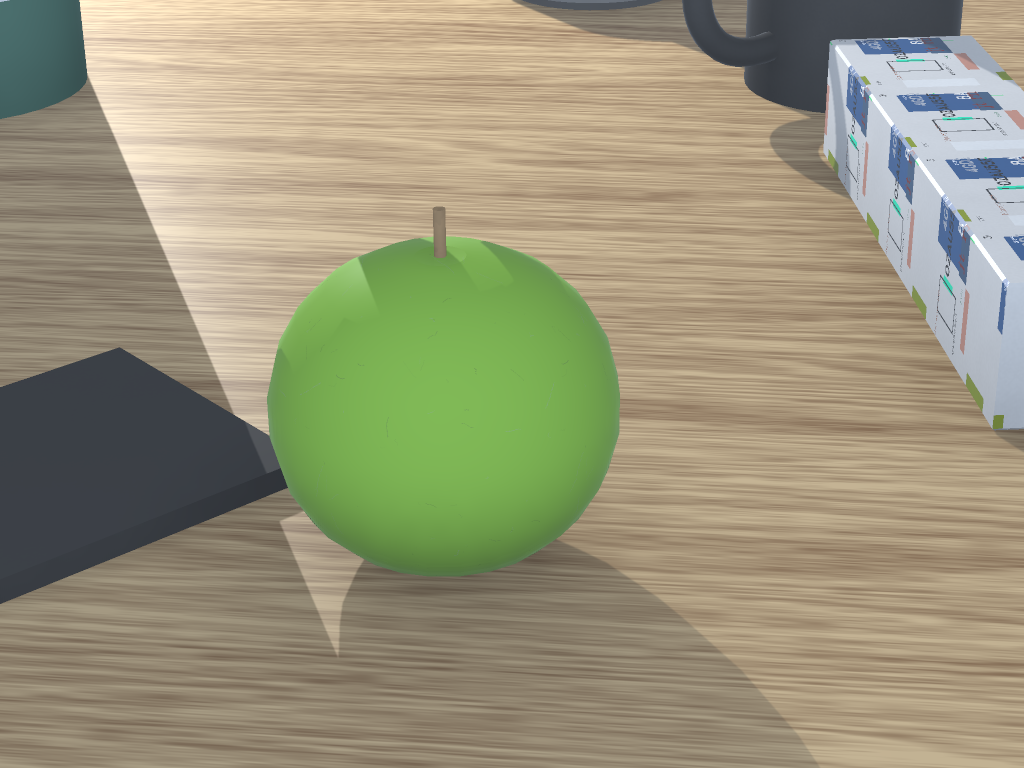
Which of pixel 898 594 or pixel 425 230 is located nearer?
pixel 898 594

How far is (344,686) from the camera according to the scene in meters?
0.398

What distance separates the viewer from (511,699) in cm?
39.3

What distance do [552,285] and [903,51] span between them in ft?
0.846

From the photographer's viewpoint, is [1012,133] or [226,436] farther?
[1012,133]

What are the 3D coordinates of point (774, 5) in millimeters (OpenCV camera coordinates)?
(89, -128, 696)

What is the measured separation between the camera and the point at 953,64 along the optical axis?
2.037 ft

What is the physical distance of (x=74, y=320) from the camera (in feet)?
1.812

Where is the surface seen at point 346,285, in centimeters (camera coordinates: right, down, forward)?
(-3.3, -2.0, 41.3)

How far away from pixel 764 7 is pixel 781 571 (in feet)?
1.039

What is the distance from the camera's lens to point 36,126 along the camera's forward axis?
0.695 metres

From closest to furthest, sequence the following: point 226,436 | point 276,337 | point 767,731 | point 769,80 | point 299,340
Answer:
1. point 767,731
2. point 299,340
3. point 226,436
4. point 276,337
5. point 769,80

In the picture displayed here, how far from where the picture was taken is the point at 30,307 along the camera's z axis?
56.0cm

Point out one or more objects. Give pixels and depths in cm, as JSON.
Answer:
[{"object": "box", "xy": [941, 193], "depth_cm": 52.6}]

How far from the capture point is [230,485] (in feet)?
1.503

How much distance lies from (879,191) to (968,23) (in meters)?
0.230

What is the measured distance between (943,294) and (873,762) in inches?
7.22

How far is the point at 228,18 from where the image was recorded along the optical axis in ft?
2.652
